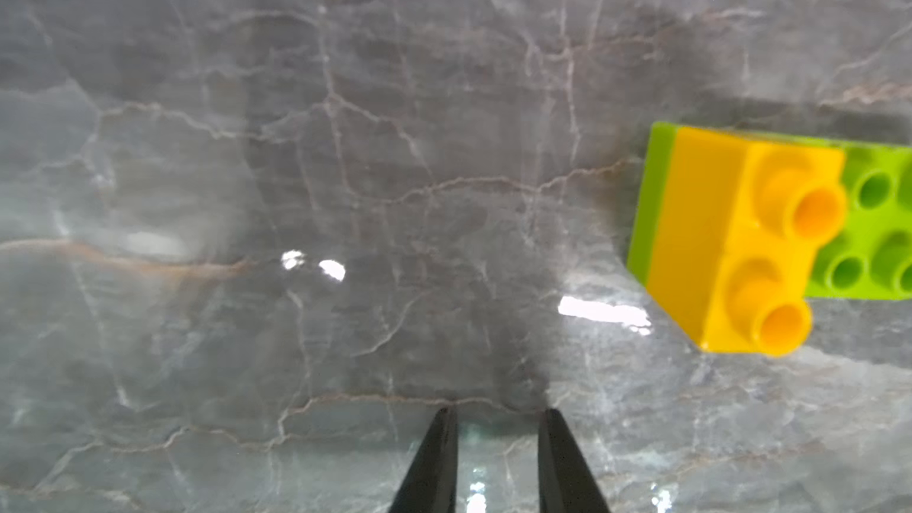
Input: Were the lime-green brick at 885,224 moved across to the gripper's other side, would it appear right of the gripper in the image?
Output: no
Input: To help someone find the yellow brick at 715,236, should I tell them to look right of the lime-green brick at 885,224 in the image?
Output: no
